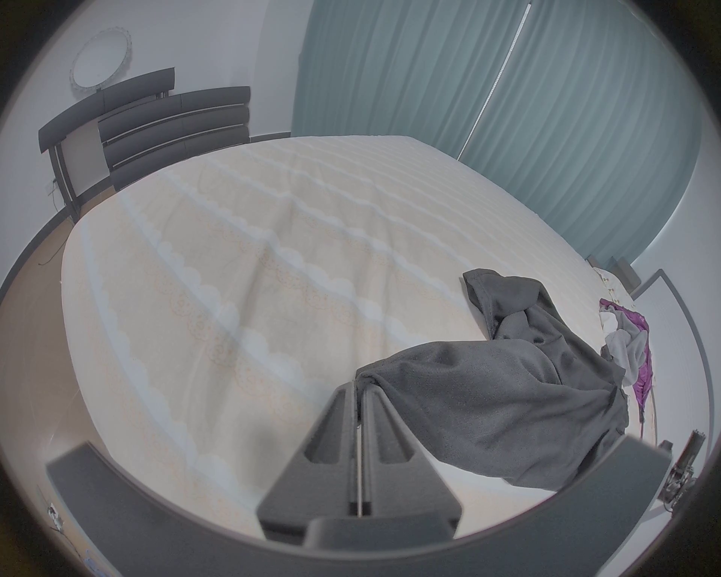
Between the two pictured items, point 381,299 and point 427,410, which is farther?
point 381,299

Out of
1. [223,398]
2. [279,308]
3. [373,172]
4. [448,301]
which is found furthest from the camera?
[373,172]

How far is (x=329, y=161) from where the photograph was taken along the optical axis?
0.344m

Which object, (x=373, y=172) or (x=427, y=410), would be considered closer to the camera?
(x=427, y=410)

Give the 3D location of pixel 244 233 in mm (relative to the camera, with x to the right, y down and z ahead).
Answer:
(-114, -55, 172)

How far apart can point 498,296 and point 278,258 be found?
0.749 ft

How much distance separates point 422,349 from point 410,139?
47.52 inches

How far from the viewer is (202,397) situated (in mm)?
85

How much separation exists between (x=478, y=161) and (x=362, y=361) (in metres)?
1.587

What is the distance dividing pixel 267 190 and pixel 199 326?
19.7 centimetres

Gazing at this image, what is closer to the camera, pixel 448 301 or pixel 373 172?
pixel 448 301

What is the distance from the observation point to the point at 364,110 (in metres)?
1.221

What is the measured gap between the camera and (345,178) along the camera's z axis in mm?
303

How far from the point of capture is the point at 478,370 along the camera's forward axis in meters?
0.108

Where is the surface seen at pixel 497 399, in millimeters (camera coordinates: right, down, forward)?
(94, 75, 104)

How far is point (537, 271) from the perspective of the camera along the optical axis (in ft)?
1.052

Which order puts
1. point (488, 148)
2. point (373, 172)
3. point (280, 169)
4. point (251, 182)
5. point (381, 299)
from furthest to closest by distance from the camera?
point (488, 148)
point (373, 172)
point (280, 169)
point (251, 182)
point (381, 299)

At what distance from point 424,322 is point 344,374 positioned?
0.086 metres

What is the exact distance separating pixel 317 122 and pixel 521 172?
5.776 feet

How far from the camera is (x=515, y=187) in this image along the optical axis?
1055mm

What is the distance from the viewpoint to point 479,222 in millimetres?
358

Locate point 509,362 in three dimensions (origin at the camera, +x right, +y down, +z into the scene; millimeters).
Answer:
(109, 54, 114)

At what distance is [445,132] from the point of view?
3.524 feet
